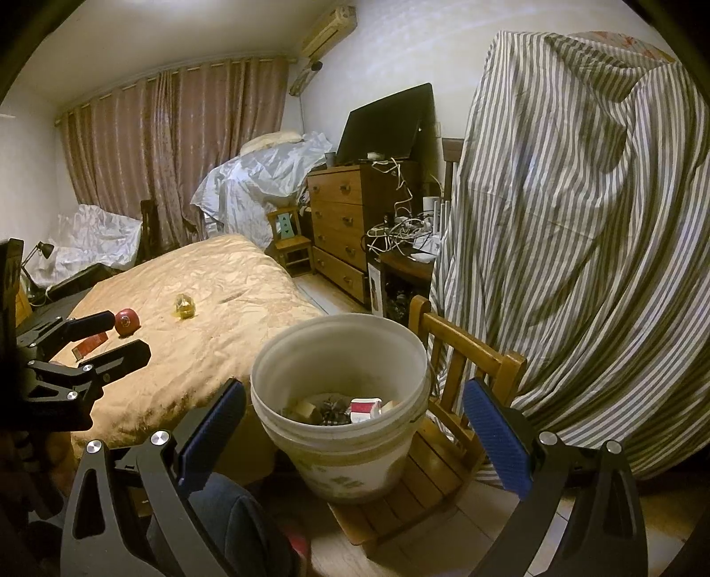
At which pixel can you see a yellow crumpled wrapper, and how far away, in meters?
(185, 306), 0.599 meters

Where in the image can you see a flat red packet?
(91,344)

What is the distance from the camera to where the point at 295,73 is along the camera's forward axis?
2304 mm

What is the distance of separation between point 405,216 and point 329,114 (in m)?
1.62

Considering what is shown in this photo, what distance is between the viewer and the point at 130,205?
6.497 feet

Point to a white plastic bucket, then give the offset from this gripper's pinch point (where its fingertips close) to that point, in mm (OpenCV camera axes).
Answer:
(340, 355), offset (-28, 63, 356)

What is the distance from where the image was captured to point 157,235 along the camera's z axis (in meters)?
2.17

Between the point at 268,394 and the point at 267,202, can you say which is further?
the point at 267,202

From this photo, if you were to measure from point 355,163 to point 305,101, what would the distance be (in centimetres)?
199.3

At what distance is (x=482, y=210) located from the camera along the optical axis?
2.161ft

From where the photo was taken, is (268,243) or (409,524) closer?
(409,524)

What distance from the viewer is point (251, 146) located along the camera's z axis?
89.65 inches

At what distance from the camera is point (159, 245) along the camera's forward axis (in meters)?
2.22

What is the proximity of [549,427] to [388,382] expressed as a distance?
50.4cm

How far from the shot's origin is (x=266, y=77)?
7.284 feet

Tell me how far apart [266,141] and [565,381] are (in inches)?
113.58

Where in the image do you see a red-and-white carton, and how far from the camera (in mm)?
[365,409], 448 mm

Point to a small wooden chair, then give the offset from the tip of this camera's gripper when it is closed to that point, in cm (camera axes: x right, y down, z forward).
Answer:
(448, 426), offset (18.0, 20.7, 33.5)

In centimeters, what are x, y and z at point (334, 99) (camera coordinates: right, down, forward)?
(-18.7, -183.5, 197.8)

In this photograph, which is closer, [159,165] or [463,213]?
[463,213]

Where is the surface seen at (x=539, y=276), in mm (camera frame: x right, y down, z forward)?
(454, -59, 557)

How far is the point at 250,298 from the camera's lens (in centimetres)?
63.6
